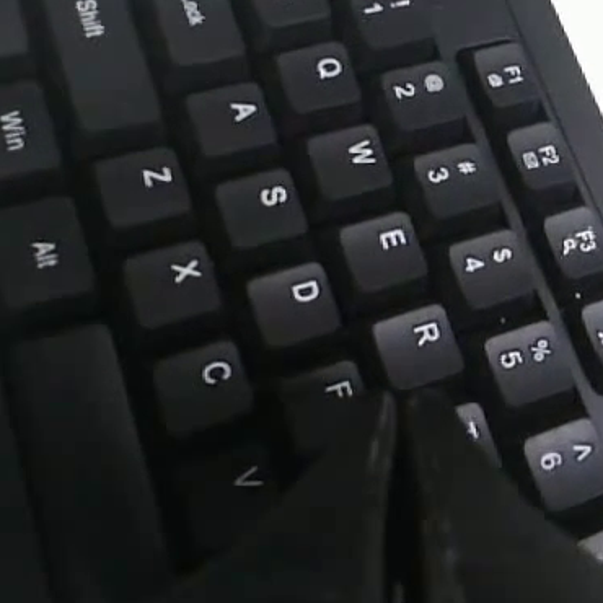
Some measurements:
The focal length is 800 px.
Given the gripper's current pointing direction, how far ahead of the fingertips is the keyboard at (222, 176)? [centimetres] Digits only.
4.4
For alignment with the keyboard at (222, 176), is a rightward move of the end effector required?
No.
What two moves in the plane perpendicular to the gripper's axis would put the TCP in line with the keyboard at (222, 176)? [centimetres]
left by 3.1, up by 3.7
